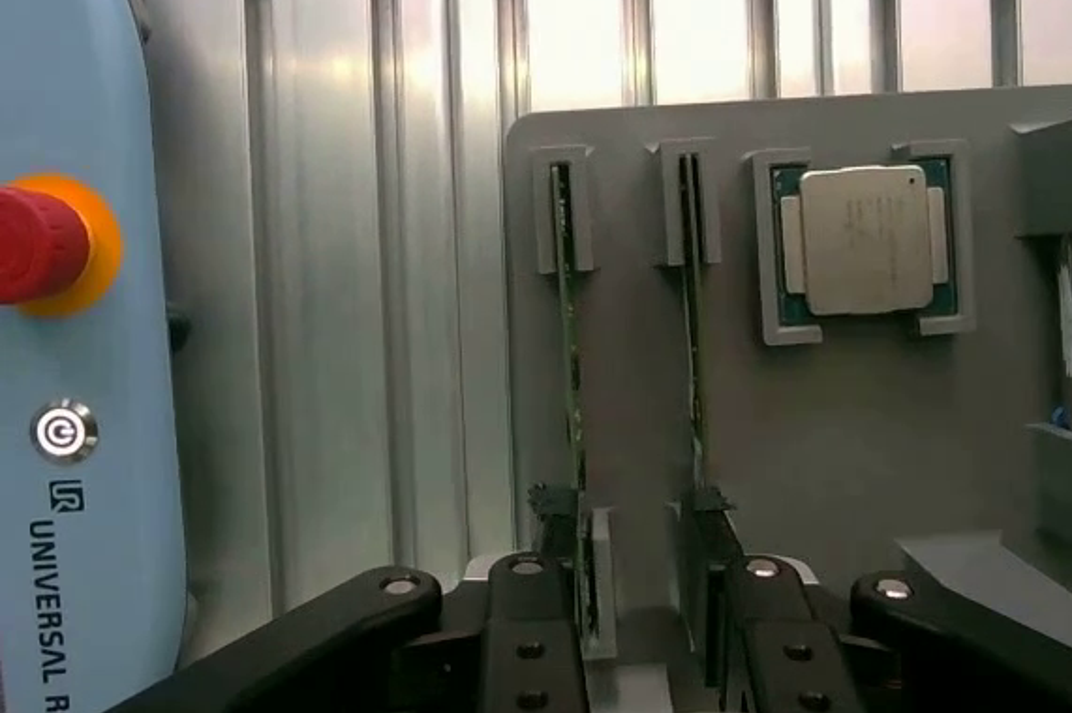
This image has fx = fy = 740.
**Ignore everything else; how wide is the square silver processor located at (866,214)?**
Approximately 38 mm.

